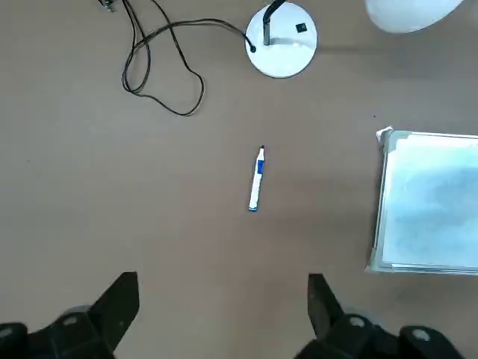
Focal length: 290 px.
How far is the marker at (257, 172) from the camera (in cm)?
59.8
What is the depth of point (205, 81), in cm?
58.4
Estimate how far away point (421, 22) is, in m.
0.33
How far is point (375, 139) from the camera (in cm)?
59.6
